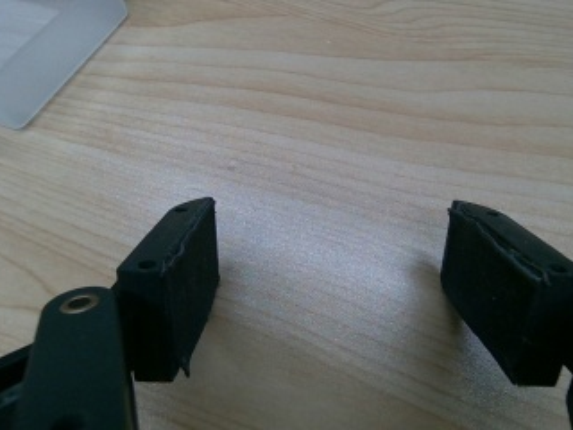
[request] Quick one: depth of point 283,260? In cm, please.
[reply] Approximately 11 cm.
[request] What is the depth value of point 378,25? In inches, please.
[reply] Approximately 6 in.
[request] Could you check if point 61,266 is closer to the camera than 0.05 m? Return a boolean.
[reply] False
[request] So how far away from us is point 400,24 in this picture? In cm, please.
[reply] Approximately 16 cm.
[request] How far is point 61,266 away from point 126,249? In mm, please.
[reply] Approximately 18 mm.
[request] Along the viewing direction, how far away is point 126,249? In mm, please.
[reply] Approximately 112 mm.
